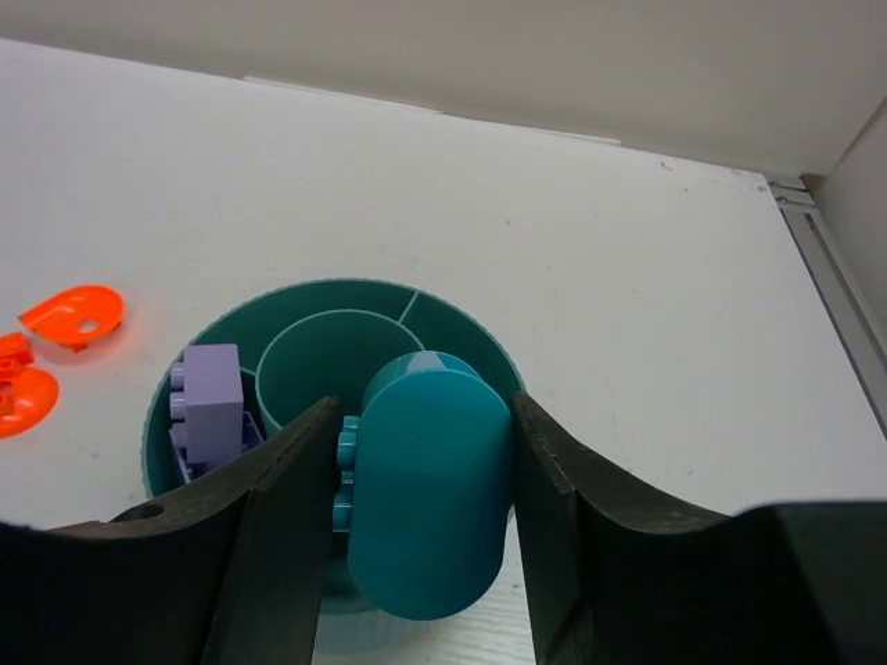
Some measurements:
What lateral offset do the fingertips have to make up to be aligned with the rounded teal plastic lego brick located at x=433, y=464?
0.002 m to the right
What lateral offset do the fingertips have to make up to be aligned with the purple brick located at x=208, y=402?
0.077 m to the left
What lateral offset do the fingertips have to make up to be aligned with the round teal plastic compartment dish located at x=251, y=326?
0.083 m to the left
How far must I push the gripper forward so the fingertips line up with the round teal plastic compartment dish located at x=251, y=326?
0.083 m
